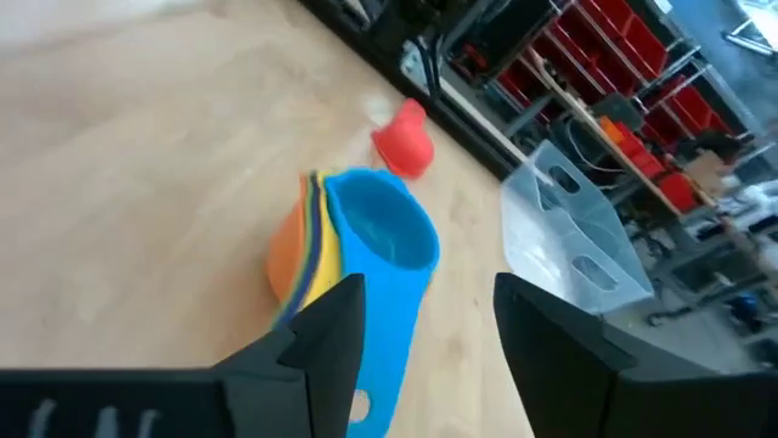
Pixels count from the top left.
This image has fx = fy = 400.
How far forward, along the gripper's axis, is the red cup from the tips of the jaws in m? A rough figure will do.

0.27

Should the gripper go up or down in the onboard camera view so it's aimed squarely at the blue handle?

down

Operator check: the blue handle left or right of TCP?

left

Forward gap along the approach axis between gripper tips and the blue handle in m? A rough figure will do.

0.03

